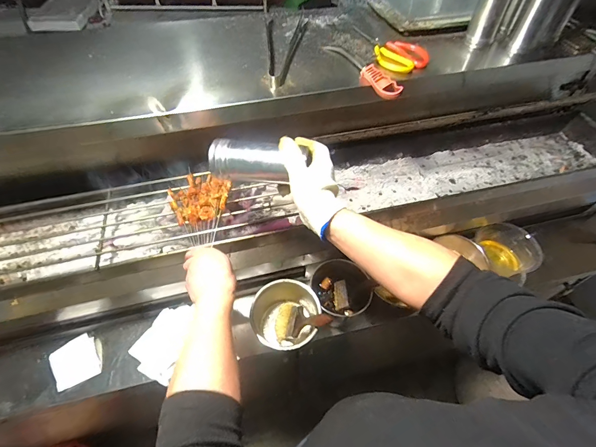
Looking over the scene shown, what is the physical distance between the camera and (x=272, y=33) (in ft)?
2.458

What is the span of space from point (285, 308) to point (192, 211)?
0.307 m

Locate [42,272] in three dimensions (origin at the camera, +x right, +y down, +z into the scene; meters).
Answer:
(-0.538, 0.103, 0.655)

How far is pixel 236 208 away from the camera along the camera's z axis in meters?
0.753

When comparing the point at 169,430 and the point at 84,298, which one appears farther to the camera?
the point at 84,298

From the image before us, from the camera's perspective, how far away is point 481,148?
911 millimetres

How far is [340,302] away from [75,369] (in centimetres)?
57.6

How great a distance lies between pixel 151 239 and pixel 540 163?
1057mm

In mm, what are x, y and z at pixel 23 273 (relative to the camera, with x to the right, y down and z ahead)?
(-575, 104, 653)

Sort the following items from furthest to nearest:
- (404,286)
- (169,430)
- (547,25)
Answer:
(547,25)
(404,286)
(169,430)

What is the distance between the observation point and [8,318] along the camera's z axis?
0.691 meters

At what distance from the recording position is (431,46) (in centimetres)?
77.8

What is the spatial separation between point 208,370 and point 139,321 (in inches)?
17.24

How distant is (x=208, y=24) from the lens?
0.773 m

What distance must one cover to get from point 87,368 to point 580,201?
1293mm

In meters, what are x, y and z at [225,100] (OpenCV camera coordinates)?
(-0.138, -0.235, 0.595)

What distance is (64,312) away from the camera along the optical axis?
2.316 ft

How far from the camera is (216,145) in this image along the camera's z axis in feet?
1.563

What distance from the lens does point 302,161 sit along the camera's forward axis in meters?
0.447

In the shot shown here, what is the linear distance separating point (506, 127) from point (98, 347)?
48.04 inches

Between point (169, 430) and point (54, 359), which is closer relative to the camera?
point (169, 430)

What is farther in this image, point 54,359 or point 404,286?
point 54,359

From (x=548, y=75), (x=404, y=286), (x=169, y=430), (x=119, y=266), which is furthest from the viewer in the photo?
(x=548, y=75)
